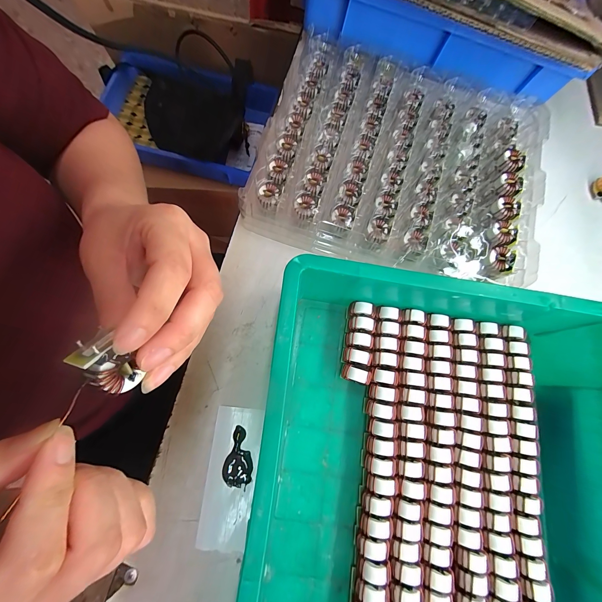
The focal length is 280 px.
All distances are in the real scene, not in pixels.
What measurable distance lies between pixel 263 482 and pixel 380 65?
458 millimetres

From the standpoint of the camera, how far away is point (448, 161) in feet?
1.06

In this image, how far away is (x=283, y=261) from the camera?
0.31 metres

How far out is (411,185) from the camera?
0.31m

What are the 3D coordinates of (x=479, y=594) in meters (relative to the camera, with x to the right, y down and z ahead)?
(0.141, 0.231, 0.218)

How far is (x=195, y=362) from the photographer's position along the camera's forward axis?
0.898 feet

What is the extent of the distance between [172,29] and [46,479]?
0.77m

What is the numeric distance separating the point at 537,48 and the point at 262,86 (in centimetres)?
53.0

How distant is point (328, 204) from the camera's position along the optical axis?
293 mm

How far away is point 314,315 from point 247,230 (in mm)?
124

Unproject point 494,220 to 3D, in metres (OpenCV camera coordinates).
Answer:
(0.207, -0.086, 0.296)

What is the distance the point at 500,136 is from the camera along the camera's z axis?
1.117 feet

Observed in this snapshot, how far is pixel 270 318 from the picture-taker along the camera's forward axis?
0.955 feet

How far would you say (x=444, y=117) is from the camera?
1.127 feet

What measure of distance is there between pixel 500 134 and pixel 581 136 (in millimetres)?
180

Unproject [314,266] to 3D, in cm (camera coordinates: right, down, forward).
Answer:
(1.1, -2.8, 22.5)

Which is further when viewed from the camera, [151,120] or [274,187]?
[151,120]

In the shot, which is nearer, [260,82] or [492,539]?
[492,539]

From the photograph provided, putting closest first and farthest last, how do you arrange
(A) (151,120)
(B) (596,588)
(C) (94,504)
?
(C) (94,504) → (B) (596,588) → (A) (151,120)

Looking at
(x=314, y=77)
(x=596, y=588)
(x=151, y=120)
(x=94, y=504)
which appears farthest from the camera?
(x=151, y=120)

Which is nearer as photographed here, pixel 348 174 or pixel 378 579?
pixel 378 579

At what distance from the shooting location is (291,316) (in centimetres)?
21.3

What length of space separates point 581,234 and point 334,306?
1.146 ft
